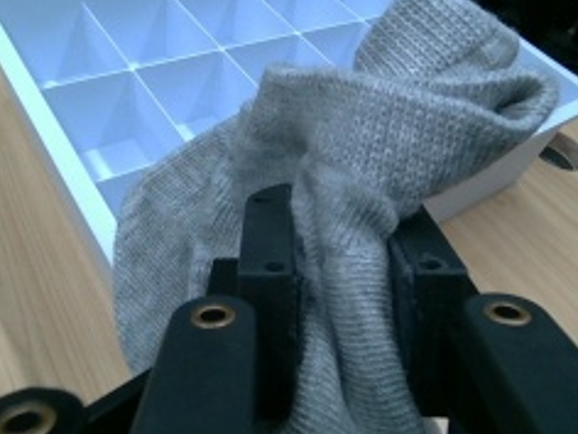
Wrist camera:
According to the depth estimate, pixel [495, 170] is 34 centimeters from the camera.
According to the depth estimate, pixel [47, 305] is 26 centimeters from the camera.
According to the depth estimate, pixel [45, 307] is 26 centimeters from the camera.
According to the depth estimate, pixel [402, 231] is 8 centimeters from the camera.
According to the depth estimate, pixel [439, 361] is 8 centimeters from the camera.
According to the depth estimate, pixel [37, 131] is 22 centimeters from the camera.
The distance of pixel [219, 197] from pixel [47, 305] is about 19 centimeters.
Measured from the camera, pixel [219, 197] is 11 centimeters away.
